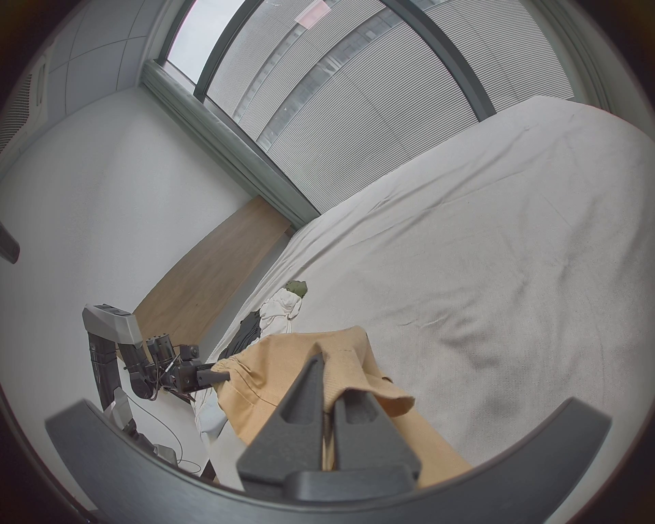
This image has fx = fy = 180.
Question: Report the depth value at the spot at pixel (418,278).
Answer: 29.5 centimeters

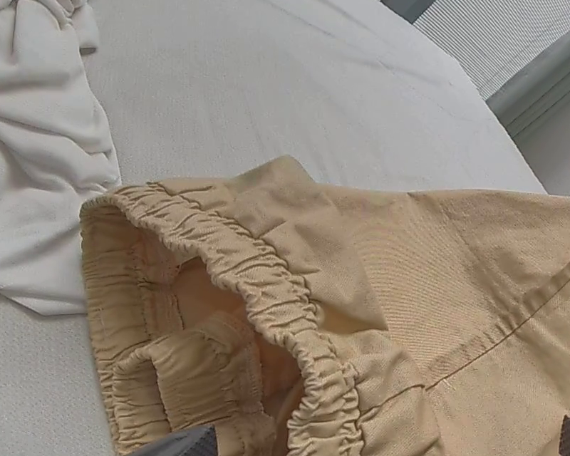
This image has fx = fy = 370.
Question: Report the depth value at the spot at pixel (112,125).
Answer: 21.9 centimeters

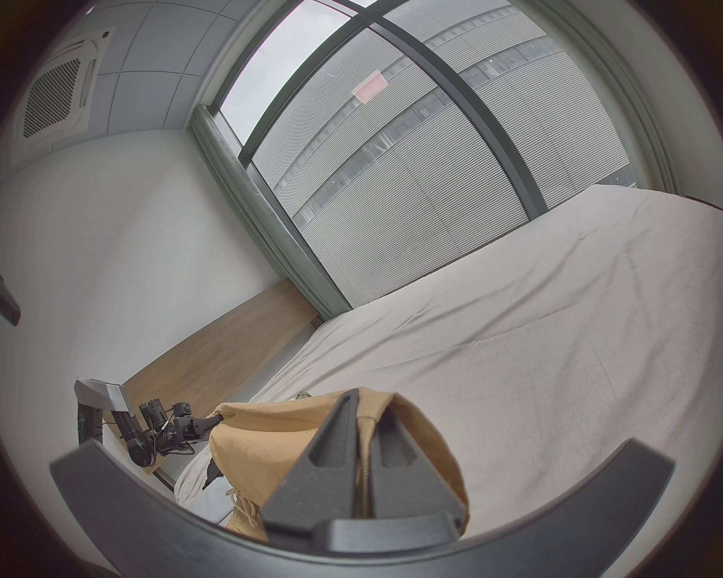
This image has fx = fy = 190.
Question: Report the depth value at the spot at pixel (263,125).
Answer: 116.5 centimeters

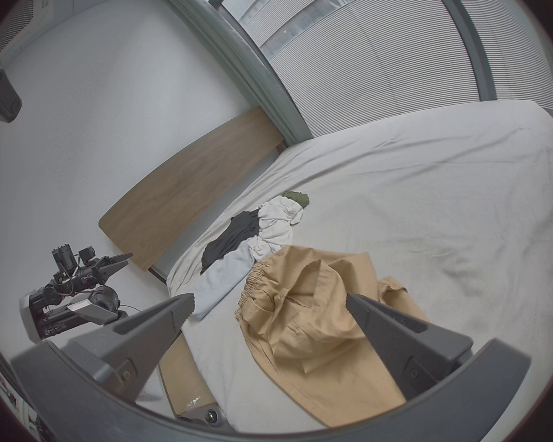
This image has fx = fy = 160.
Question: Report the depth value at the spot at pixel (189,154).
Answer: 91.7 centimeters

